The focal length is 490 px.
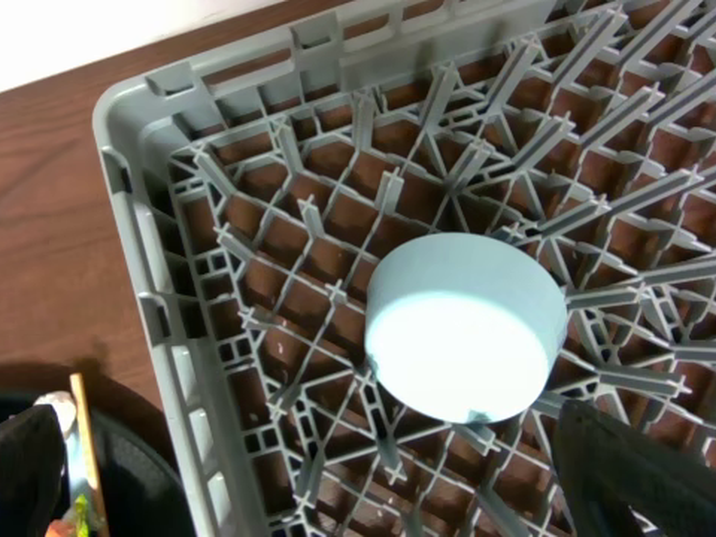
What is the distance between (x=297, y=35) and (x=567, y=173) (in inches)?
8.53

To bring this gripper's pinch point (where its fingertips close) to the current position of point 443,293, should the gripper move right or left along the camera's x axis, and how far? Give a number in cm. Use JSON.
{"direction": "right", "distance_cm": 5.4}

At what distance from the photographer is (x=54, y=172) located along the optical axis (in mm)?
380

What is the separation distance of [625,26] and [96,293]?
0.46 metres

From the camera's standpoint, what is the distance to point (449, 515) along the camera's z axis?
348 millimetres

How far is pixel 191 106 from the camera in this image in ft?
1.07

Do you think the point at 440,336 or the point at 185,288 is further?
the point at 185,288

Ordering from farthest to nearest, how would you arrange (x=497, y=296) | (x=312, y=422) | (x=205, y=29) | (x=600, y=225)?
(x=205, y=29) > (x=600, y=225) > (x=312, y=422) > (x=497, y=296)

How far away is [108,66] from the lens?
1.288 feet

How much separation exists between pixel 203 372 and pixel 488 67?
0.31 meters

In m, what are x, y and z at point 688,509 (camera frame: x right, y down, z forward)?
(0.043, 0.032, 0.068)

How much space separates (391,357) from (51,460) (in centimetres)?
21.1

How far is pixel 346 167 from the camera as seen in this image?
374mm

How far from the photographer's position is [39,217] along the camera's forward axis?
37.5cm

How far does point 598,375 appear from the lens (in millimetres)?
343

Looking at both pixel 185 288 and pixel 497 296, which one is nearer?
pixel 497 296

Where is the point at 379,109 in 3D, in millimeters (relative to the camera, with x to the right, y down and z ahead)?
(16, -123, 378)

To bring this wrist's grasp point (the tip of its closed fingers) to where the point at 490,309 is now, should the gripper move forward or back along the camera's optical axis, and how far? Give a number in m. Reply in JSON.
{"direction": "forward", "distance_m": 0.155}

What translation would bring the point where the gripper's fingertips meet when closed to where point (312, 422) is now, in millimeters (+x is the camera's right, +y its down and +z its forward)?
(-22, 75, 246)

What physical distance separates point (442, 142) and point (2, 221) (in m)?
0.36

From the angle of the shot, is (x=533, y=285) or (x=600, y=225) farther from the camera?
(x=600, y=225)

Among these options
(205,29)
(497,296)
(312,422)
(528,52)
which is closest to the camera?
(497,296)

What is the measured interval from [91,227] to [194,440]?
0.694ft

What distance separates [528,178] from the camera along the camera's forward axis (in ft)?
1.20

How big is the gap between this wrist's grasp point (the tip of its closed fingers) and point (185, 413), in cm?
19.8

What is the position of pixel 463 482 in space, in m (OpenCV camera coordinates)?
(0.072, 0.148, 0.343)

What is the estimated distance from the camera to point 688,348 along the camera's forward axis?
347 mm
